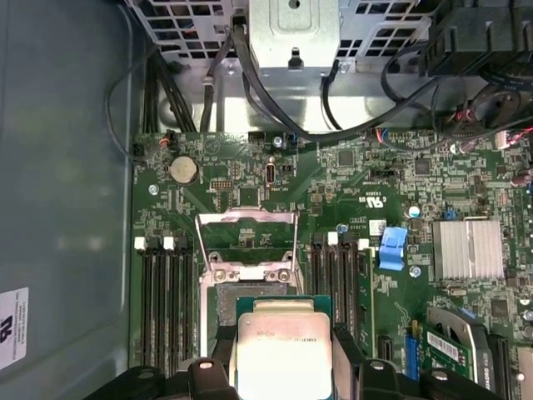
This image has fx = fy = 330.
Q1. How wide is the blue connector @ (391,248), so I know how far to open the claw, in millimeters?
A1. 18

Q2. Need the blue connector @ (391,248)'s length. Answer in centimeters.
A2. 3.1

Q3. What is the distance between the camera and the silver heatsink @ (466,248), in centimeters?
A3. 23.3

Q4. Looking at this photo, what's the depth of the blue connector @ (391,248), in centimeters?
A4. 24.1

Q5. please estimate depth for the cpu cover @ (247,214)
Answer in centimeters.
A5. 24.3

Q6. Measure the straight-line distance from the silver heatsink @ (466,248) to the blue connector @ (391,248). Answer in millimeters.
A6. 52

